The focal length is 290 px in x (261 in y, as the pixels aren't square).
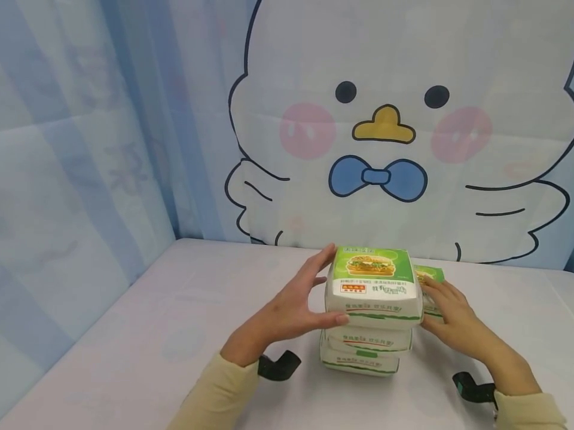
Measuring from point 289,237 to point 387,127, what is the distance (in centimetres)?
36.0

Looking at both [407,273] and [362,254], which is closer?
[407,273]

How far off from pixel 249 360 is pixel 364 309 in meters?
0.154

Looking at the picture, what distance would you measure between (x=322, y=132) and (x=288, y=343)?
433 millimetres

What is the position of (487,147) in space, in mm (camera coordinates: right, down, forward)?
(386, -145, 522)

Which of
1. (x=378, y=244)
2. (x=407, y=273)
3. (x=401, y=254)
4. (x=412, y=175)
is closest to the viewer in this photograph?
(x=407, y=273)

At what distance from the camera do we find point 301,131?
56.8 centimetres

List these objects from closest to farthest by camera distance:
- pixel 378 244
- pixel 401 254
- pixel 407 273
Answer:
pixel 407 273 < pixel 401 254 < pixel 378 244

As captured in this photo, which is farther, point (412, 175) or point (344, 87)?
point (412, 175)

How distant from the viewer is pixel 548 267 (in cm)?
61.2

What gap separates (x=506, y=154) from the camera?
51.7cm

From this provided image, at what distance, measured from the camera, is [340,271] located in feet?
1.248

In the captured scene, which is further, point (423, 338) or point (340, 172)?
point (340, 172)

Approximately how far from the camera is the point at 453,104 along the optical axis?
1.603 ft

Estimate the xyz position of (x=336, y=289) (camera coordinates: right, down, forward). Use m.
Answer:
(0.062, 0.102, 0.355)

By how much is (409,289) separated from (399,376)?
0.710 ft

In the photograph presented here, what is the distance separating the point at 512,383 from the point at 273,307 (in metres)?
0.305

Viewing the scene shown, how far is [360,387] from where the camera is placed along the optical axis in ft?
1.426

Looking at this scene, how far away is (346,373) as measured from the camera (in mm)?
454

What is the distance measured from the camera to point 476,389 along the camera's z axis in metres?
0.366

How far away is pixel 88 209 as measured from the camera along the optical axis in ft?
1.780

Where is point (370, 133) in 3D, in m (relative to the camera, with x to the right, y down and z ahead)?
(0.170, -0.185, 0.578)

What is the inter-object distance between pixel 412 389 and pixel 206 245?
0.571 meters
